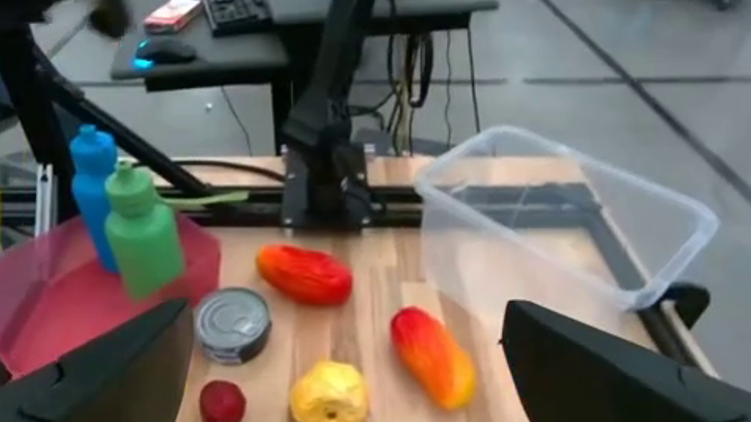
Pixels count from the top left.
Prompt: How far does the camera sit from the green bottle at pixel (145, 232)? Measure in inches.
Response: 20.6 in

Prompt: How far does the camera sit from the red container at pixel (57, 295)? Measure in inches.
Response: 25.5 in

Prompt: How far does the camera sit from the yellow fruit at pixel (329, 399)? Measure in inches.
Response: 18.1 in

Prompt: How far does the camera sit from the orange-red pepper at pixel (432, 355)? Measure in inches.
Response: 20.1 in

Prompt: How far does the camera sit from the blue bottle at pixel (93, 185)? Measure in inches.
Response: 22.8 in

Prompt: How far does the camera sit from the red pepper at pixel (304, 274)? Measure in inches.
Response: 23.6 in

